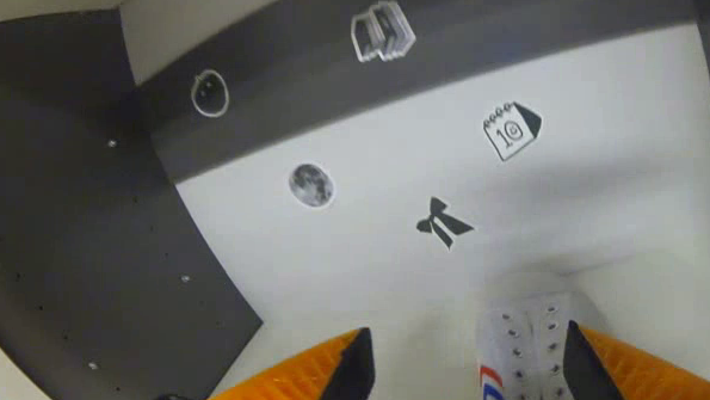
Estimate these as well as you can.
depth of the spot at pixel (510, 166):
26.0 centimeters.
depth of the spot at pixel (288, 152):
30.8 centimeters.
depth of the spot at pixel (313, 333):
37.7 centimeters.
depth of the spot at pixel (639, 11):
17.8 centimeters.
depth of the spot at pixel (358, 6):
24.2 centimeters.
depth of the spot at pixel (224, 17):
27.6 centimeters.
